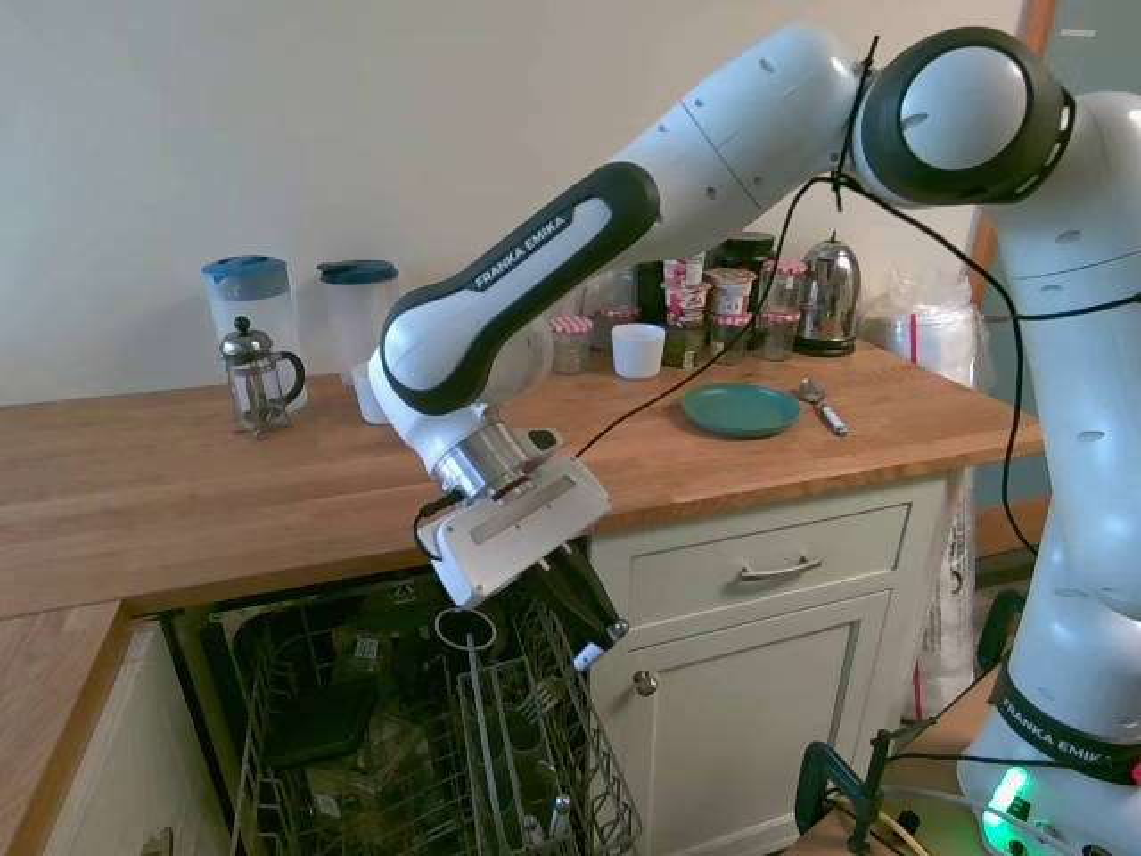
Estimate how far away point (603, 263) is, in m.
0.526
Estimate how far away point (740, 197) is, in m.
0.529
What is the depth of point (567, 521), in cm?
67.7
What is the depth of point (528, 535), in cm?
64.5
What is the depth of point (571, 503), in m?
0.693
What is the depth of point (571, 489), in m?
0.704
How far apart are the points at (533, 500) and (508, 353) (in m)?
0.155
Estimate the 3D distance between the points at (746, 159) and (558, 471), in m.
0.339
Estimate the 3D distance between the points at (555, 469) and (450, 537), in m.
0.145
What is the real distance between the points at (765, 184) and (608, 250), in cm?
12.7
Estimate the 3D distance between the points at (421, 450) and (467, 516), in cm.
8.8
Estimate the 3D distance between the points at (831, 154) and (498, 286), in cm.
26.4
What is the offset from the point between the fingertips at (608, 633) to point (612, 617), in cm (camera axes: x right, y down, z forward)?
0.3, -1.5, -0.2
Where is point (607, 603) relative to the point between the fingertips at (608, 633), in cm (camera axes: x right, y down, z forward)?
-0.1, -2.7, 0.4
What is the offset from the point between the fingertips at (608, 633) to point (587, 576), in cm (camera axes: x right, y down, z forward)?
-1.9, -5.0, 1.1
